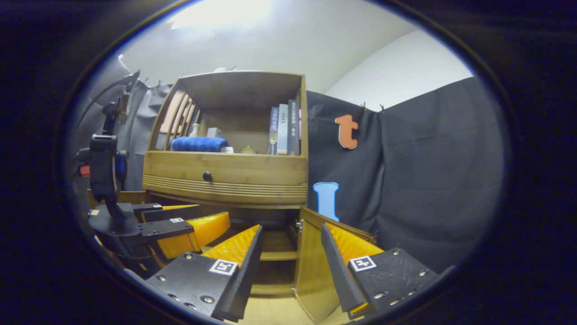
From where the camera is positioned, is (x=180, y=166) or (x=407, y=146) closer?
(x=180, y=166)

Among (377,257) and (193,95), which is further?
(193,95)

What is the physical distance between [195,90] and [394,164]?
131.0 cm

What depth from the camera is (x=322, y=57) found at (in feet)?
5.418

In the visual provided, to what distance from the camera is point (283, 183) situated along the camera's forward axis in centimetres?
37.0

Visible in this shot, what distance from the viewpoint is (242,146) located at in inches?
30.03

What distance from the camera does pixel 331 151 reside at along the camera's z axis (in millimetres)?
870

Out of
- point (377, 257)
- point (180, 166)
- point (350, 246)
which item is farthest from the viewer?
point (180, 166)

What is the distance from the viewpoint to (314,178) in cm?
81.8

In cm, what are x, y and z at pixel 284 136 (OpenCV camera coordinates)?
(-1.9, -12.4, 52.8)

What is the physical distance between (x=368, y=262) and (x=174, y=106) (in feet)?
3.959

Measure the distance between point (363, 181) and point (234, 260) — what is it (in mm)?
914

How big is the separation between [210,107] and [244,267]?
95.8cm

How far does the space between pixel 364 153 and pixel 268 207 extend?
807mm

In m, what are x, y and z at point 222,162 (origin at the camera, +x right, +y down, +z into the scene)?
(-0.179, -0.010, 0.363)

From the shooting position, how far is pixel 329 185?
812 millimetres

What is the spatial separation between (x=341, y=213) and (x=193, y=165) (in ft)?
2.604

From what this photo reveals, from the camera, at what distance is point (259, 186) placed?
0.361 m

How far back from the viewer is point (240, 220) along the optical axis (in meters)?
0.658

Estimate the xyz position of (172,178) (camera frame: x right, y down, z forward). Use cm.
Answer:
(-34.6, 4.2, 32.9)

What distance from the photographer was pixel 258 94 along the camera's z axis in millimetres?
669

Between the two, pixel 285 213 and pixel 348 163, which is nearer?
pixel 285 213

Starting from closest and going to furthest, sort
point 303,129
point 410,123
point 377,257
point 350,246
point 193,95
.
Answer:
point 377,257, point 350,246, point 303,129, point 193,95, point 410,123
